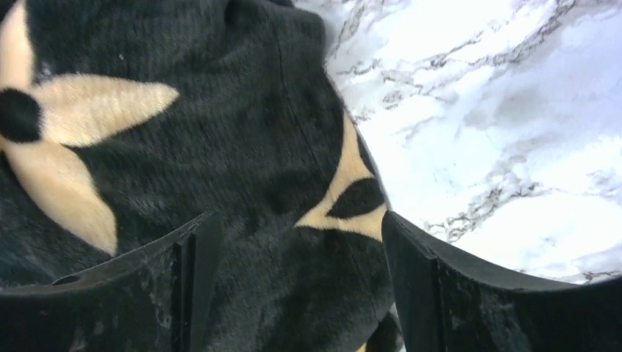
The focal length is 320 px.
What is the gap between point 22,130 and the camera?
16.5cm

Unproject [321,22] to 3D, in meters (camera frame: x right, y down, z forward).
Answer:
(0.006, -0.115, 0.233)

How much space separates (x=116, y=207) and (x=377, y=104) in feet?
0.598

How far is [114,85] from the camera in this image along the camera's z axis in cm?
17.4

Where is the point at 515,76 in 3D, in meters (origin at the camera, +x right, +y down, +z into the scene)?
(0.123, -0.062, 0.191)

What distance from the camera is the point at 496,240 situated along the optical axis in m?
0.222

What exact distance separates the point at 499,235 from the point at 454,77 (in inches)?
4.46

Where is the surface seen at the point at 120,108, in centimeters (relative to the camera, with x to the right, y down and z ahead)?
(-10.7, -3.8, 17.5)

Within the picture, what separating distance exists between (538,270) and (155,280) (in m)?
0.237

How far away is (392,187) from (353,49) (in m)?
0.107

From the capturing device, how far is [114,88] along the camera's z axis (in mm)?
174

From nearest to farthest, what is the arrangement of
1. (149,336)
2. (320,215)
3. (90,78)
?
1. (149,336)
2. (90,78)
3. (320,215)

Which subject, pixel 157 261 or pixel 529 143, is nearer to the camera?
pixel 157 261

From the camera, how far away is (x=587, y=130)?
0.181 metres

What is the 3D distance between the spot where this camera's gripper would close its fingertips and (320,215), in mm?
91

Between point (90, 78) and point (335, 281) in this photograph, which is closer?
point (90, 78)

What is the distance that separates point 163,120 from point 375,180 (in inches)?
6.05

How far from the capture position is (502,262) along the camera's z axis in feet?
0.733

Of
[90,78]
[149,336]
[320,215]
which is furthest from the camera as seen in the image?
[320,215]

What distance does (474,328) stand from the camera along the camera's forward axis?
0.065m

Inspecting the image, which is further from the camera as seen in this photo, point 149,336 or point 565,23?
point 565,23

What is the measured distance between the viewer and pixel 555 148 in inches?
7.51

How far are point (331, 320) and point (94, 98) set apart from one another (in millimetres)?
219

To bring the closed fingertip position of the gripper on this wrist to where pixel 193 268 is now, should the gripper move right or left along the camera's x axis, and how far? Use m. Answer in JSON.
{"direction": "left", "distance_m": 0.038}

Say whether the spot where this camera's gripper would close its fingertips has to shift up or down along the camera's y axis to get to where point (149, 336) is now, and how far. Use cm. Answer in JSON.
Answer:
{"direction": "down", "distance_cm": 2.3}

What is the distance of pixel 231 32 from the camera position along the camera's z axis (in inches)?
7.82

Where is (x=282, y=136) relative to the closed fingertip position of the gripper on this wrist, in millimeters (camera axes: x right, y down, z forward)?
(-16, -47, 72)
